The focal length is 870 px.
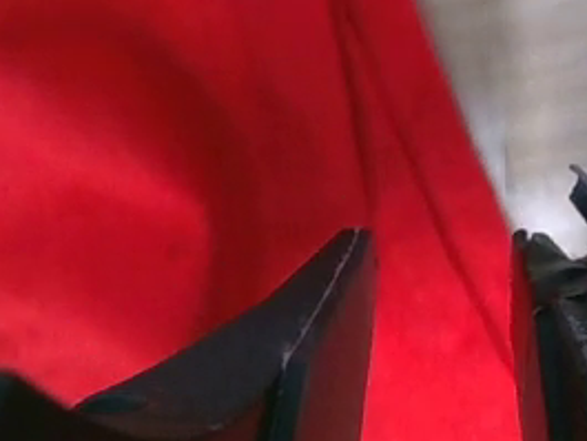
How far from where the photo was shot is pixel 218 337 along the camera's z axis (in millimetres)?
99

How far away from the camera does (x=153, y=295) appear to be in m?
0.178

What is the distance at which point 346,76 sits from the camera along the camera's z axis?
0.146 meters

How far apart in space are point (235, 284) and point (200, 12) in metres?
0.056

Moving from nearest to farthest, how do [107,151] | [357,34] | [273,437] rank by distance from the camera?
1. [273,437]
2. [357,34]
3. [107,151]

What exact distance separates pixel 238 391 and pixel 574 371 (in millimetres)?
33

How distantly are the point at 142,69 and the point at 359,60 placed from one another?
3.7 cm

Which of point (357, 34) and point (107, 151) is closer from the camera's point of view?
point (357, 34)

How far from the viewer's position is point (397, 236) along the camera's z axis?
0.541 feet

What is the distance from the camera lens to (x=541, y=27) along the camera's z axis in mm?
135

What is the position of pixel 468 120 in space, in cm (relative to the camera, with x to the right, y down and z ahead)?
(3.0, -1.7, 14.8)

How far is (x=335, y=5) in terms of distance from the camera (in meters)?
0.139

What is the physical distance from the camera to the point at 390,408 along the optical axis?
0.193 m

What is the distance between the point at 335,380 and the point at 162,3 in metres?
0.072

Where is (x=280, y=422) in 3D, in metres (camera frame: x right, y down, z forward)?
(-0.001, 0.016, 0.072)

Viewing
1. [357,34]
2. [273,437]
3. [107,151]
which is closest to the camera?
[273,437]

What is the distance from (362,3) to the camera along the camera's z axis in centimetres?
13.7

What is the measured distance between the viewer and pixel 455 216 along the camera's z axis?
16.0 cm

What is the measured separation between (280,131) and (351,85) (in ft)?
0.052

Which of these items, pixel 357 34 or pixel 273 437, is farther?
pixel 357 34

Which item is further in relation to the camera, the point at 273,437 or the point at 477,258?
the point at 477,258

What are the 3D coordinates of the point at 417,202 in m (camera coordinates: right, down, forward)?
(0.023, -0.003, 0.160)

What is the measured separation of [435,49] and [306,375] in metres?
0.072
